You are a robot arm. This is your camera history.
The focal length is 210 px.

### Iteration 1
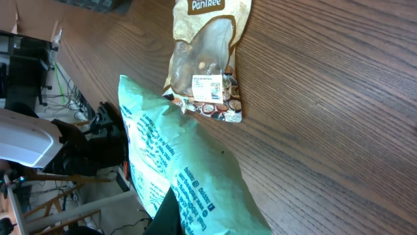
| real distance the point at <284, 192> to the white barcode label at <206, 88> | 17 cm. |
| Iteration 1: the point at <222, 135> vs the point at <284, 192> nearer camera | The point at <284, 192>. |

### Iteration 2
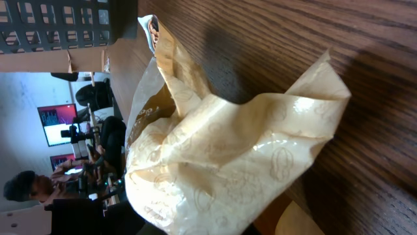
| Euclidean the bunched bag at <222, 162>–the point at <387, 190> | 7 cm. |
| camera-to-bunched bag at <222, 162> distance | 7 cm. |
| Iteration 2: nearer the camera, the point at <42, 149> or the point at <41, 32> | The point at <41, 32>. |
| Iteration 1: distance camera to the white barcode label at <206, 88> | 30 cm. |
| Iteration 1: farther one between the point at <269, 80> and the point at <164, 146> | The point at <269, 80>. |
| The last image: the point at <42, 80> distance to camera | 346 cm. |
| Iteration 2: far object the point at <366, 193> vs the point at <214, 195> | The point at <366, 193>. |
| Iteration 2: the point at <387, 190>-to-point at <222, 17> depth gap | 8 cm. |
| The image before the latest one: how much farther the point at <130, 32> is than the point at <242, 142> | 17 cm. |
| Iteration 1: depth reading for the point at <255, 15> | 29 cm. |
